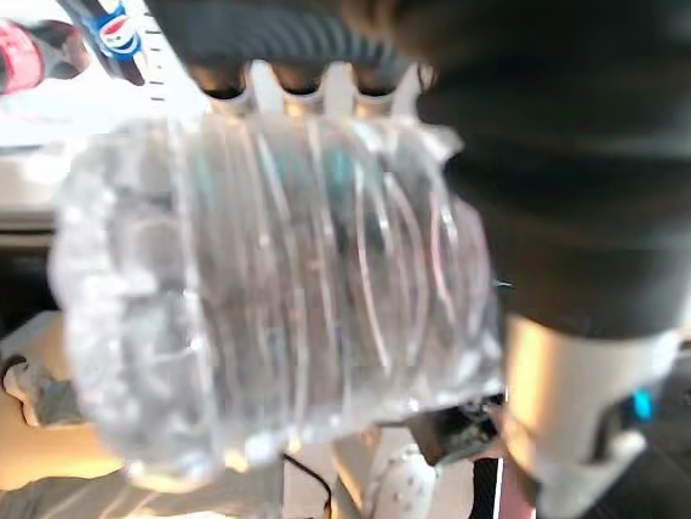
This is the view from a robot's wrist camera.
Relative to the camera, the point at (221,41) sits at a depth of 3.3 inches.
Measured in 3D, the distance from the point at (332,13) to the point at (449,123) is 1.1 inches.
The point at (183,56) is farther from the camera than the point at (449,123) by 0.9 inches.
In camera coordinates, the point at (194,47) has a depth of 3.4 inches.
